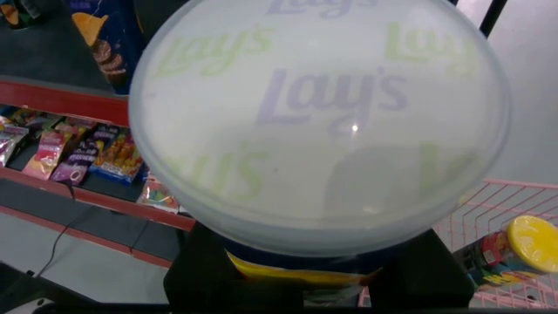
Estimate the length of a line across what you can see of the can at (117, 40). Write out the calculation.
True size: about 5.8 cm
Edge pixels: (91, 49), (142, 33)
Size in the image = sqrt((142 - 91)^2 + (49 - 33)^2) = 53 px
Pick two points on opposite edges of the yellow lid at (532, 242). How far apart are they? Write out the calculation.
True size: about 6.1 cm
Edge pixels: (532, 216), (532, 266)
Size in the image = 266 - 216 = 50 px
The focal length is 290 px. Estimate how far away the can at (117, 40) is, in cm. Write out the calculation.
Depth = focal length * true size / size in the image = 290 * 5.8 / 53 = 31.7 cm
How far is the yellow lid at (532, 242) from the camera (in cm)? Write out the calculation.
Depth = focal length * true size / size in the image = 290 * 6.1 / 50 = 35.4 cm
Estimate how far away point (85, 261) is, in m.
1.19
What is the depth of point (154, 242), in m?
1.13
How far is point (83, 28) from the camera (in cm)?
30.2
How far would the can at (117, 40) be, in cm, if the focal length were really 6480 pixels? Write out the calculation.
Depth = focal length * true size / size in the image = 6480 * 5.8 / 53 = 709.1 cm
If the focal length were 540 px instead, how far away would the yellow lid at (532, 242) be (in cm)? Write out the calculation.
Depth = focal length * true size / size in the image = 540 * 6.1 / 50 = 65.9 cm
